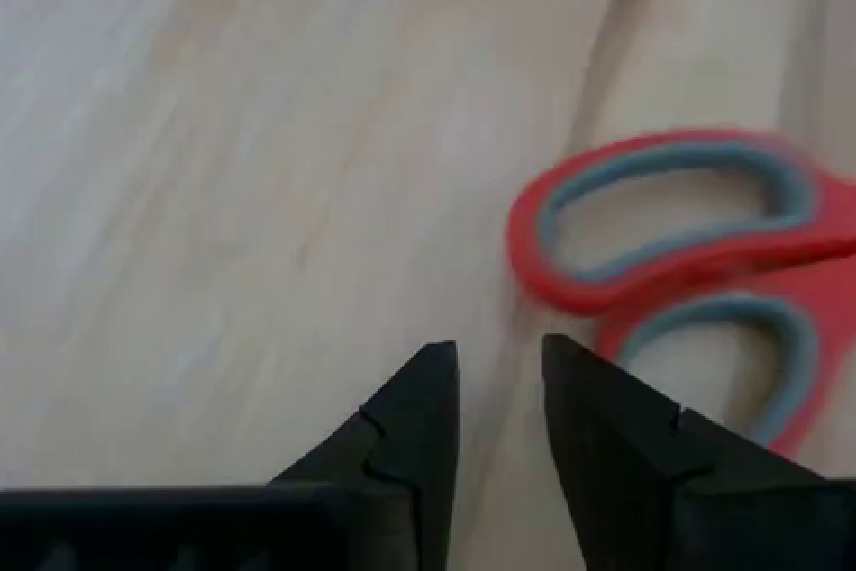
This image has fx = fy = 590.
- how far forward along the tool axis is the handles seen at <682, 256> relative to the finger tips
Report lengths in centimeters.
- Close to 2.1 centimeters.
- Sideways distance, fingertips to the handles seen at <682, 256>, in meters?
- 0.041 meters to the right, more or less.
